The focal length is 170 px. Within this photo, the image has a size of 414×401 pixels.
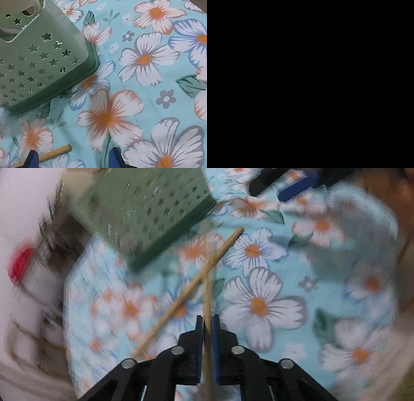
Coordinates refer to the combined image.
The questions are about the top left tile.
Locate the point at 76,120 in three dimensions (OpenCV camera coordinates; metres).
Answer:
(-0.029, 0.040, 0.177)

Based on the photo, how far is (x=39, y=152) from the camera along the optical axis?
0.582 ft

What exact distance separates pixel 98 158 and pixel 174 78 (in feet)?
0.335

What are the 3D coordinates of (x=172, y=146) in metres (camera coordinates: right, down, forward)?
(0.057, 0.046, 0.118)

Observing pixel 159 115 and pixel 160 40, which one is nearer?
pixel 159 115

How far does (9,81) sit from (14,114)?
8.1 cm

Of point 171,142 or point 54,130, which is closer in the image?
point 171,142

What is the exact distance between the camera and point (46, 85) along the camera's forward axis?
20.6cm

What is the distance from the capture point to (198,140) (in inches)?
4.33

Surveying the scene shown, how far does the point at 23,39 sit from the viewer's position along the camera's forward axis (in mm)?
144

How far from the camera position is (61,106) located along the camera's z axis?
0.199 m

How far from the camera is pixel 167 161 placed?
11.4 centimetres

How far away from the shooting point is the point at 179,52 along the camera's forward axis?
155 millimetres

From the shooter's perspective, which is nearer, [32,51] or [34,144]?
[32,51]

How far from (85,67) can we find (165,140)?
12.7 cm

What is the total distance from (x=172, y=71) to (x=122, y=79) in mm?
52

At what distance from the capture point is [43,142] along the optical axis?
184 mm
